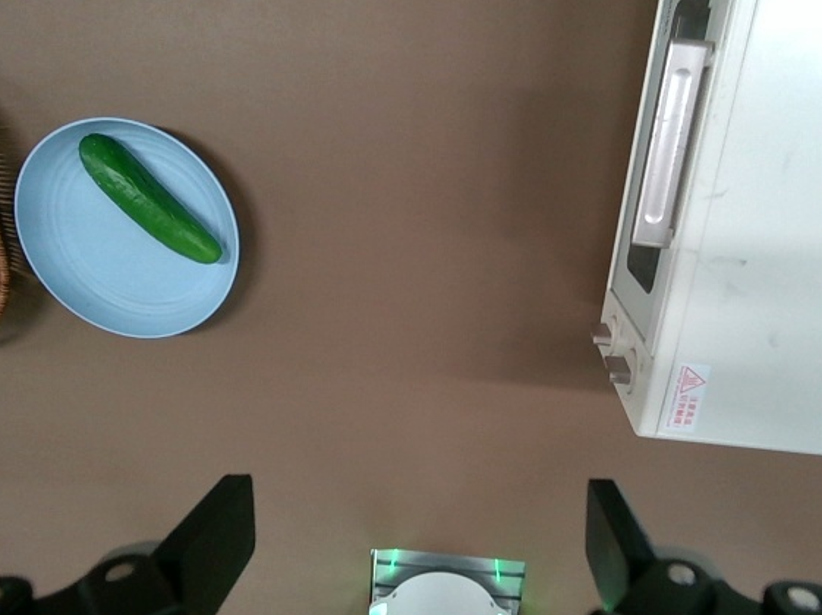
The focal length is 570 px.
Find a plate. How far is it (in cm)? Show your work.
Location: (79, 284)
Edges: (41, 142), (211, 312)
Span in the image = √((211 − 41)² + (312 − 142)²) = 240 px
Physical span ≈ 22.4 cm
Depth = focal length × physical span / span in the image = 570 × 22.4 / 240 = 53.2 cm
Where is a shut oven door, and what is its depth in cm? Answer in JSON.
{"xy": [652, 226], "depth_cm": 38.3}
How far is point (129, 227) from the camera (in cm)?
57.7
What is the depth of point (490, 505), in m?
0.686
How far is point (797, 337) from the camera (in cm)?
38.6
